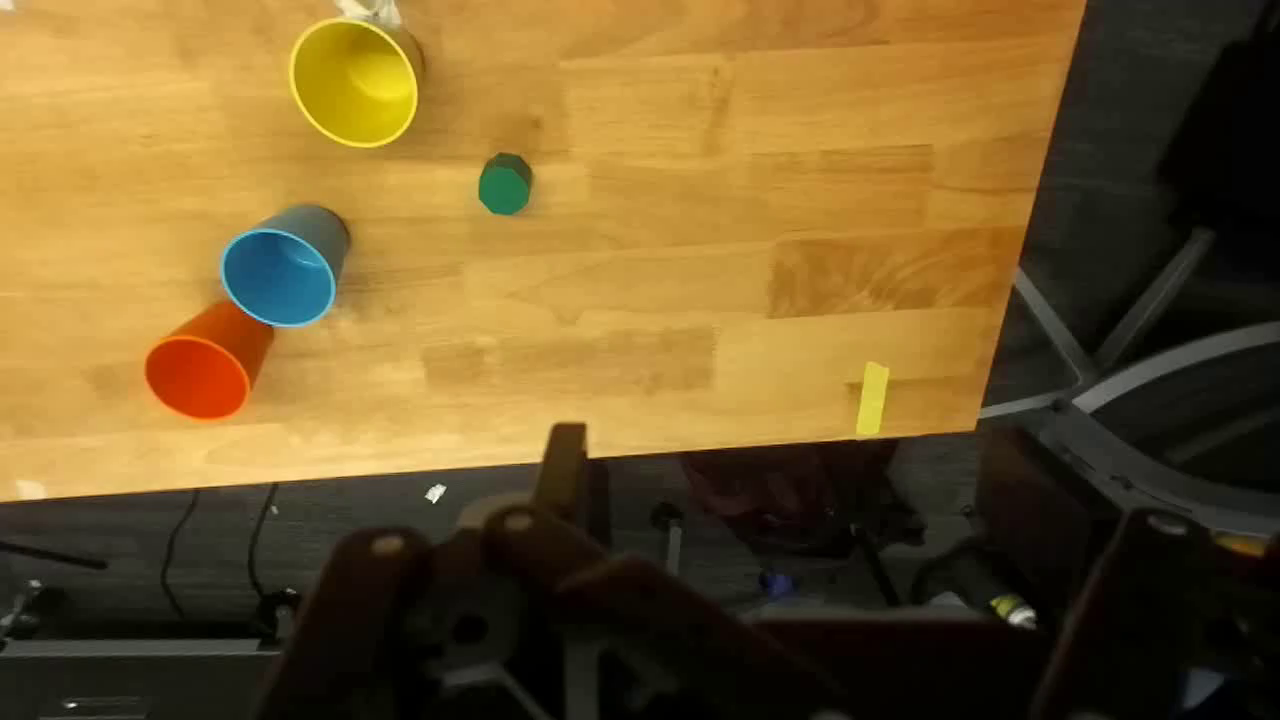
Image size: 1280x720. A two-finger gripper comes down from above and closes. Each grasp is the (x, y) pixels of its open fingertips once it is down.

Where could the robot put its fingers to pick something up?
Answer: [[471, 166], [542, 190]]

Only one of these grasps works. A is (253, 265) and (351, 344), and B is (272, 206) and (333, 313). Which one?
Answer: B

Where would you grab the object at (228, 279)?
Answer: [[235, 223], [344, 301]]

